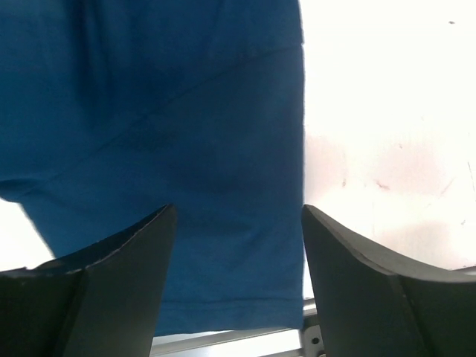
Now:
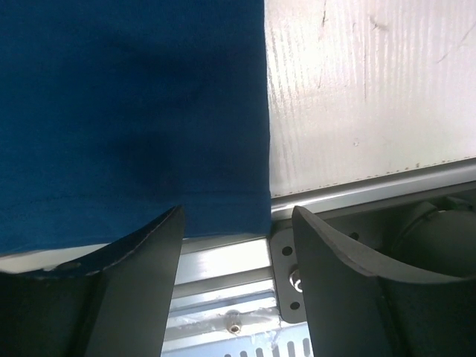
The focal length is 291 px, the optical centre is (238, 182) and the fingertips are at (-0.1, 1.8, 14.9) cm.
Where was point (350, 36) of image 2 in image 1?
[363, 193]
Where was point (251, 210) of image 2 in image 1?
[287, 310]
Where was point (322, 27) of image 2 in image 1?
[343, 188]
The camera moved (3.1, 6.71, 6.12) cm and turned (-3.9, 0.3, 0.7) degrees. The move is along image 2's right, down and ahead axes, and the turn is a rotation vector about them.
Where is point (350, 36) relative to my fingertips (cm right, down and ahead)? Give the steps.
Same point in image 1: (363, 193)
Lens distortion: small
Without the rotation = (363, 193) rotated by (3.9, -0.3, -0.7) degrees = (361, 172)
Parallax in y = 172 - 36 = 136 px
Pixels from centre = 172 - 182 = -10 px
Depth = (focal length * move down - pixels from centre * move ahead) / parallax = (291 * 6.71 - (-10) * 6.12) / 136 = (1952.61 - (-61.2)) / 136 = 2013.81 / 136 = 14.8 cm
Right of the camera = (x - centre x) * depth / focal length = (350 - 238) * 14.8 / 291 = 5.7 cm
Down from the camera = (y - centre y) * depth / focal length = (36 - 182) * 14.8 / 291 = -7.4 cm
From the fingertips = (right, down, depth) - fingertips = (5.7, -7.4, 14.8) - (-0.1, 1.8, 14.9) = (5.8, -9.2, -0.1) cm
Between the fingers? no
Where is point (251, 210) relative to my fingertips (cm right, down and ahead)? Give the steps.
Same point in image 1: (287, 310)
Lens distortion: small
Without the rotation = (287, 310) rotated by (3.9, -0.3, -0.7) degrees = (286, 286)
Parallax in y = 286 - 210 = 76 px
Pixels from centre = 286 - 182 = 104 px
Depth = (focal length * move down - pixels from centre * move ahead) / parallax = (291 * 6.71 - 104 * 6.12) / 76 = (1952.61 - 636.48) / 76 = 1316.13 / 76 = 17.3 cm
Right of the camera = (x - centre x) * depth / focal length = (251 - 238) * 17.3 / 291 = 0.8 cm
Down from the camera = (y - centre y) * depth / focal length = (210 - 182) * 17.3 / 291 = 1.7 cm
From the fingertips = (right, down, depth) - fingertips = (0.8, 1.7, 17.3) - (-0.1, 1.8, 14.9) = (0.9, -0.1, 2.4) cm
Between the fingers? no
